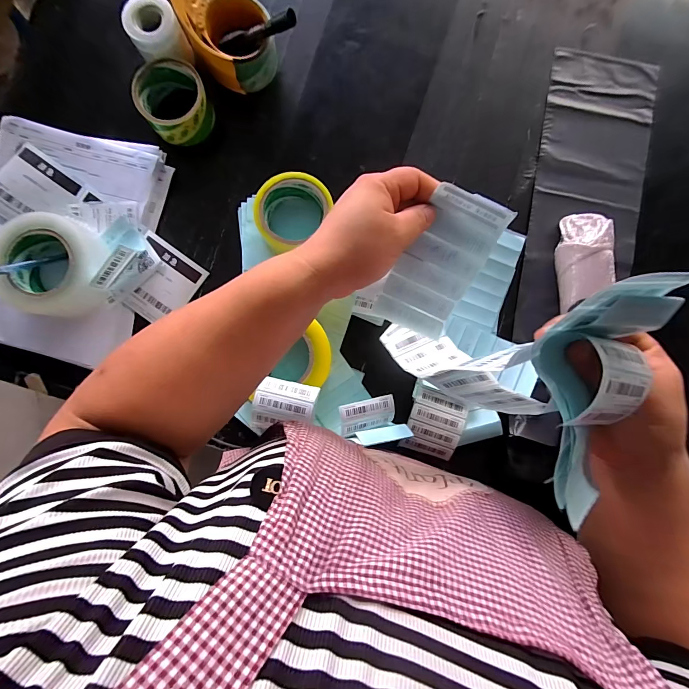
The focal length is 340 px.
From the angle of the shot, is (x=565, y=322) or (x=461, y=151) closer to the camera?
(x=565, y=322)

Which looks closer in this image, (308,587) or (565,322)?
(308,587)

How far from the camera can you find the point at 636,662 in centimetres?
19.1

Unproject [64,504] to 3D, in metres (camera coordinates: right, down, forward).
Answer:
(-0.151, 0.086, 0.183)

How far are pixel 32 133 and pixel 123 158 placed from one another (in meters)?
0.124

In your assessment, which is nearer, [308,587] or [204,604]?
[204,604]

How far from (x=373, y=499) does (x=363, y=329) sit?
0.254 metres

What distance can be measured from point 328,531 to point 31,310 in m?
0.481

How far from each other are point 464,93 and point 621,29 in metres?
0.250

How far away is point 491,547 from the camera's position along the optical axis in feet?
0.762

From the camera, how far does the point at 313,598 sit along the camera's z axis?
0.550 ft

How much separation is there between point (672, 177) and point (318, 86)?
1.686ft

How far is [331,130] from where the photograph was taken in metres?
0.483

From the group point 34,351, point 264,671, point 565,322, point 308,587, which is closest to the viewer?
point 264,671

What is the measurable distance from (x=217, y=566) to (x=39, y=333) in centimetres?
47.4

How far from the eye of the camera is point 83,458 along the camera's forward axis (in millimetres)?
209

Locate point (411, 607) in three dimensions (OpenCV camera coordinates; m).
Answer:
(0.035, 0.139, 0.179)

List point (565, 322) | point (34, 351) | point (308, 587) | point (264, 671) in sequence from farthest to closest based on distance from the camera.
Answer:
point (34, 351) → point (565, 322) → point (308, 587) → point (264, 671)

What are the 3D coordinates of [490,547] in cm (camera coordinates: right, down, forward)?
(9.9, 13.8, 23.1)

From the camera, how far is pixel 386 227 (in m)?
0.246

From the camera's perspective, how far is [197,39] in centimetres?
42.7

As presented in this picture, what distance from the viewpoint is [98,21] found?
18.23 inches

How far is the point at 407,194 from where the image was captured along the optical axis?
0.890 feet
